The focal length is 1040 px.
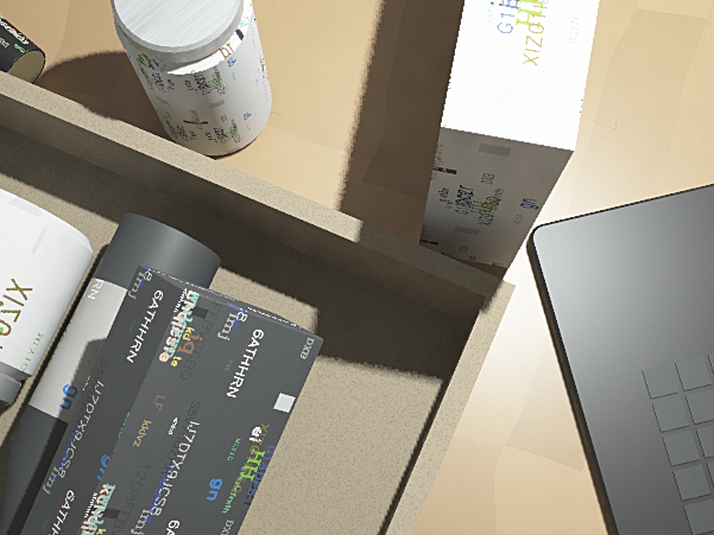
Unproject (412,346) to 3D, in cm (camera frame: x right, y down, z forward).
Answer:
(3.2, 4.6, 59.4)

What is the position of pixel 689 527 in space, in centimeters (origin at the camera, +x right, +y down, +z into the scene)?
(17.9, 14.0, 56.0)

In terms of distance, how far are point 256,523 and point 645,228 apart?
0.913ft

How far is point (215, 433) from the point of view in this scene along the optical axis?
0.49 m

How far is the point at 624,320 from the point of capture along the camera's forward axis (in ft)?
1.93

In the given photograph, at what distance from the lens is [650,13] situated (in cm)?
64.7

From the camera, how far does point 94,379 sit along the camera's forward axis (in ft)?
1.56

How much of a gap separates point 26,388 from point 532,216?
302 millimetres

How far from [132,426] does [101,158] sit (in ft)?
0.67

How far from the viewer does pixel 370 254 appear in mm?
546

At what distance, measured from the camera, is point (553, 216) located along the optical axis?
61.6cm

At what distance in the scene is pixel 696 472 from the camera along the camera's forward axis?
566 millimetres

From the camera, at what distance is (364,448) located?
1.903 ft

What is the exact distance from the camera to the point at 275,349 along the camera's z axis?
495mm

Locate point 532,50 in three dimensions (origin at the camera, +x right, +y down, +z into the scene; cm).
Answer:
(7.2, -8.9, 43.0)
